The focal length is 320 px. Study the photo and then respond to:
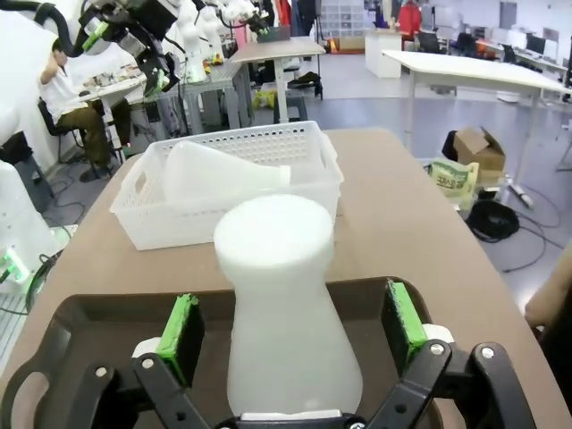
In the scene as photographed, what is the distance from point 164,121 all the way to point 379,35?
11.981 feet

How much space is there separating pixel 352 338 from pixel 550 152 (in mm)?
3498

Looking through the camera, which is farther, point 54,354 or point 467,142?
point 467,142

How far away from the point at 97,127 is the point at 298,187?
8.270 feet

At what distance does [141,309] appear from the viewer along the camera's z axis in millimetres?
305

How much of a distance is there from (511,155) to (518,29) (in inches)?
160.40

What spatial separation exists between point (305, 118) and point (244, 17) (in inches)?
40.51

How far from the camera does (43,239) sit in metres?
0.59

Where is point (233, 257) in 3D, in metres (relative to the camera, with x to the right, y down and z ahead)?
(-0.021, 0.014, 0.129)

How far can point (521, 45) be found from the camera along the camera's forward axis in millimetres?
4221

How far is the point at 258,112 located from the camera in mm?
3456

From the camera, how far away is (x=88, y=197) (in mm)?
2357

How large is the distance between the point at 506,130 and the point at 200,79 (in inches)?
125.29

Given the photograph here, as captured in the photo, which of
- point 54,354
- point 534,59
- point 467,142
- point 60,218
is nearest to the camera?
point 54,354

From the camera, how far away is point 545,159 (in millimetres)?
2338

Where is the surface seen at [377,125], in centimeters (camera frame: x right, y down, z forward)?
(89.4, -95.0, 302.4)

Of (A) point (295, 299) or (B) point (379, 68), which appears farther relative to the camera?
(B) point (379, 68)

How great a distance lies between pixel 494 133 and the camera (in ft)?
9.36

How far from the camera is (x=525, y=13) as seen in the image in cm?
378.3

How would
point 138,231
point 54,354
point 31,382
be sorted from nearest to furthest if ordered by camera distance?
point 31,382, point 54,354, point 138,231

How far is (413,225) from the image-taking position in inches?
16.06

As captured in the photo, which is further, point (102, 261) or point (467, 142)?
point (467, 142)

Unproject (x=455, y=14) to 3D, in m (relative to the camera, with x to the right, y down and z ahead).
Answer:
(3.202, -3.937, 4.672)
